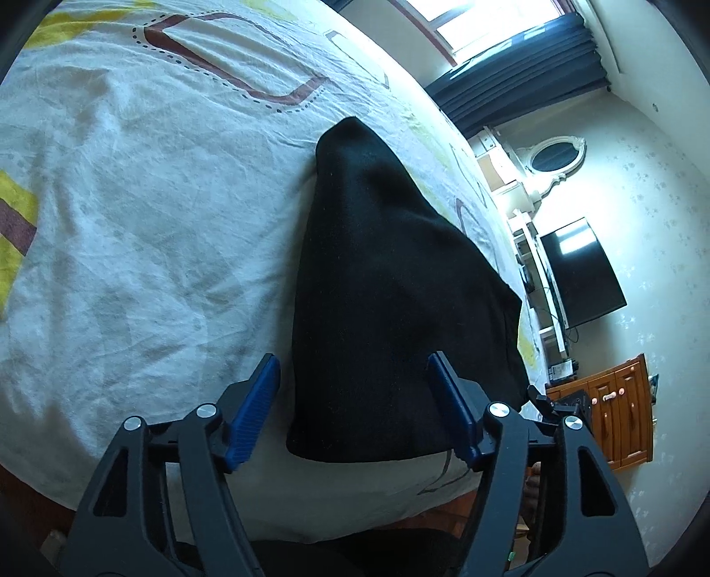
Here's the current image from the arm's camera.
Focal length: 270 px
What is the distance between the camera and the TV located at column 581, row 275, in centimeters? 143 cm
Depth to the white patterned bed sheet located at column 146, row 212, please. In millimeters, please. 97 mm
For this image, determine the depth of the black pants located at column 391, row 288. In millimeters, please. 164 mm
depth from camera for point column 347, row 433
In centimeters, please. 11 cm
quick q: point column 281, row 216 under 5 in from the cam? no
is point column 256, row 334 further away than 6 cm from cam yes
